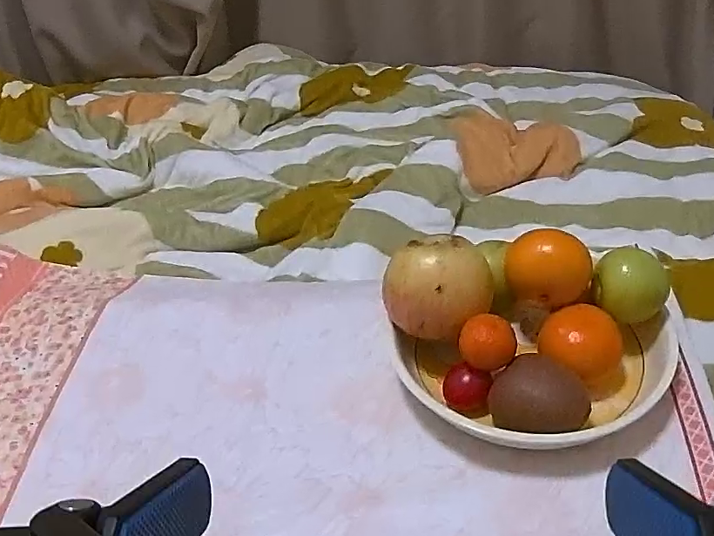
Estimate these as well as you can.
Passing an item from the spot of the small red fruit located at 467,384 to the spot of the green apple located at 632,284, which image direction does it move: right or left?
Right
Which way should the wrist camera pan, right or left, to push the kiwi out of the image soonest?
Left
If this photo were flipped left-to-right, would the small red fruit located at 467,384 appear to the left or right of the green apple located at 632,284?
Right
Does the kiwi appear somewhere other than left of the photo's centre?
Yes
